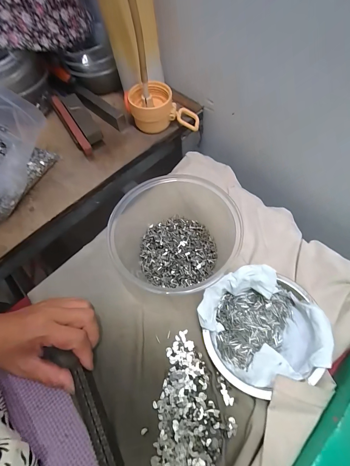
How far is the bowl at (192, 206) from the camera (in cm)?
29.6
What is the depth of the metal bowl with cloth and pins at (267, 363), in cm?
25.8
